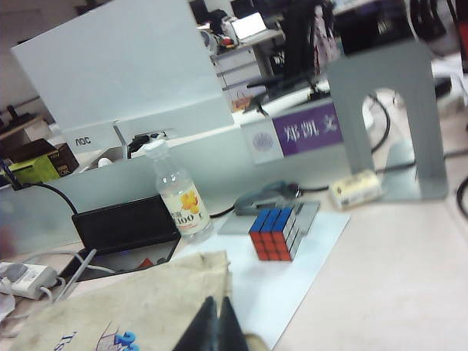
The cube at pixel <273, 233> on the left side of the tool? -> no
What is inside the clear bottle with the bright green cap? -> The bottle's cap is white, not green.
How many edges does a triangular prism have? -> Nine edges.
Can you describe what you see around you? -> I'm looking across a cluttered desk with a puzzle cube, a bottle, a dark open case and a beige cloth bag on it. Behind them are a low partition with a name label and the back of a white monitor. More equipment and clutter fill the blurry background.
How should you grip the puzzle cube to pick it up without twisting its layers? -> Squeeze opposite faces gently near their centres and lift straight up.
